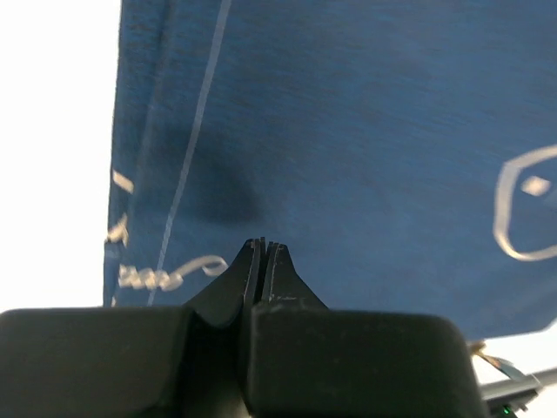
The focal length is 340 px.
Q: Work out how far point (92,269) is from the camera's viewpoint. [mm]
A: 152 mm
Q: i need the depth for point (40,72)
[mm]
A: 103 mm
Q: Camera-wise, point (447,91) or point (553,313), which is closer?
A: Point (447,91)
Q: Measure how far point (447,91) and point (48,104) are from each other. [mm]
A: 158 mm
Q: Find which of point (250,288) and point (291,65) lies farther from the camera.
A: Point (291,65)
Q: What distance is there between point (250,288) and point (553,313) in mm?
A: 415 mm
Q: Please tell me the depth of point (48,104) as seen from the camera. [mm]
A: 109 mm
